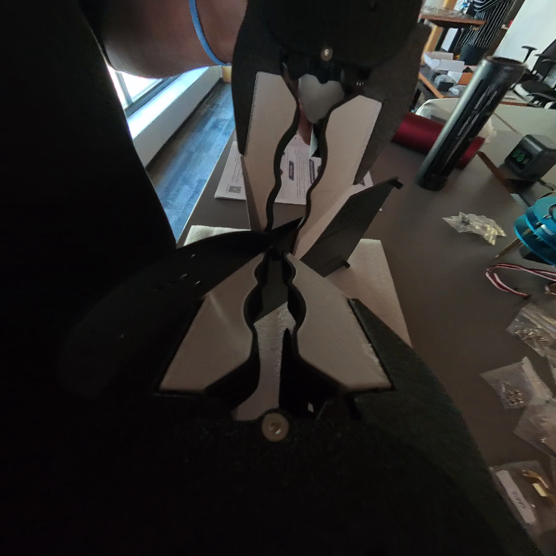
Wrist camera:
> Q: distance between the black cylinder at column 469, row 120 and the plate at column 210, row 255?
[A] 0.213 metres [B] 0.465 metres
B
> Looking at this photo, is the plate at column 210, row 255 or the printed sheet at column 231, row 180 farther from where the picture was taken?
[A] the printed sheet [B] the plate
A
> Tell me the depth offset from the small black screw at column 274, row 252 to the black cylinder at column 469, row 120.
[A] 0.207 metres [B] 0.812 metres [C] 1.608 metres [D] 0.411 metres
A
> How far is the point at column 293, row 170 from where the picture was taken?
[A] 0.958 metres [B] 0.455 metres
B
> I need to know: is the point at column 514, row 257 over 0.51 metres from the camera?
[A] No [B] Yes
A
